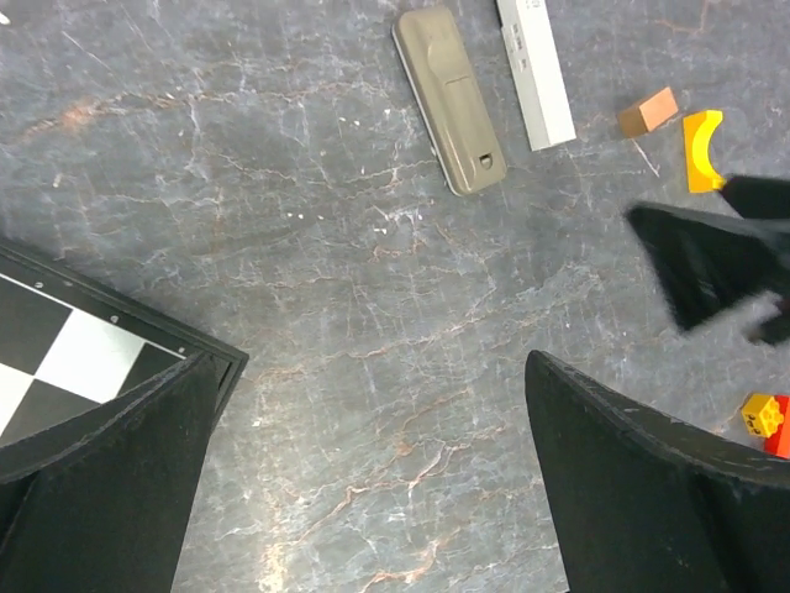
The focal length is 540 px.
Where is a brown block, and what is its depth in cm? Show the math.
Position in the image: (653, 110)
Edge pixels: (621, 128), (674, 100)
Span in the image = √((674 - 621)² + (128 - 100)²) = 60 px
Physical span ≈ 5.5 cm
Distance from the camera = focal length · physical span / span in the image = 540 · 5.5 / 60 = 49.5 cm
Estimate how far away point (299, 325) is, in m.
0.34
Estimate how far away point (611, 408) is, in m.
0.10
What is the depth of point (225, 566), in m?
0.32
